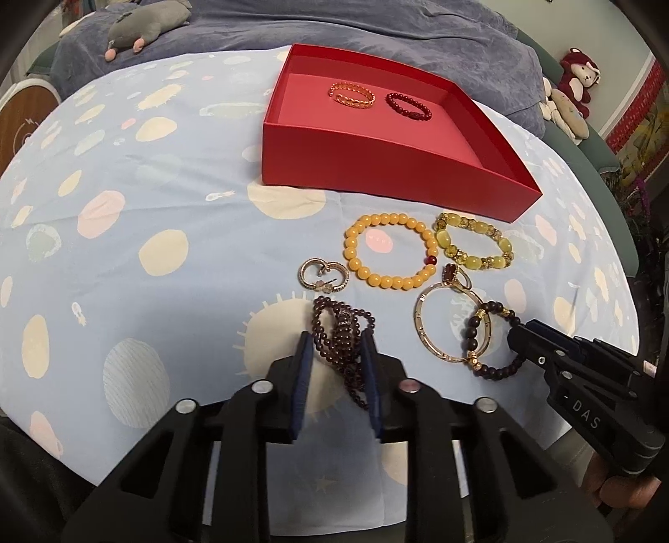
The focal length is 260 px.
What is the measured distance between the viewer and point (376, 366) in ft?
0.303

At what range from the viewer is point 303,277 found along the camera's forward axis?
0.473ft

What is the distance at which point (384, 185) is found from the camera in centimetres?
17.5

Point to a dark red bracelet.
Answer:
(408, 107)

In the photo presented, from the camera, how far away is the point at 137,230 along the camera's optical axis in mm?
133

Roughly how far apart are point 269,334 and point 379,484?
10.1cm

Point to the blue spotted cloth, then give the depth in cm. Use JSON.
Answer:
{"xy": [146, 234], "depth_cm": 13.3}

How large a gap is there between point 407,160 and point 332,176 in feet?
0.170

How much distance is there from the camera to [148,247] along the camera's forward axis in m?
0.130

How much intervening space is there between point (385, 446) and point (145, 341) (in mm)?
139

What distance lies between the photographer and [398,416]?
0.069 m

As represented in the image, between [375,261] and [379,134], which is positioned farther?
[379,134]

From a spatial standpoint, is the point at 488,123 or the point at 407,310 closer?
the point at 407,310

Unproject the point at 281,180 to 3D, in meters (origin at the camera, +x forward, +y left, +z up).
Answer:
(0.165, 0.036, 0.062)

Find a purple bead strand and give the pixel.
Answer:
(341, 338)

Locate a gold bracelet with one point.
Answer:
(351,95)

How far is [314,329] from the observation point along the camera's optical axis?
131 mm

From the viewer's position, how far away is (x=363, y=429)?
11.2cm

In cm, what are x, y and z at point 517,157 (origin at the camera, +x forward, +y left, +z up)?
(19.8, -18.9, 11.8)

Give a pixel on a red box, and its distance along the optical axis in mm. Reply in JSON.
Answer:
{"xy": [376, 167], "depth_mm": 159}

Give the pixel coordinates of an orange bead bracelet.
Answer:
(391, 256)

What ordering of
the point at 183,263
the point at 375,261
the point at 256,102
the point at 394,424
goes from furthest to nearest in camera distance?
the point at 256,102
the point at 375,261
the point at 183,263
the point at 394,424
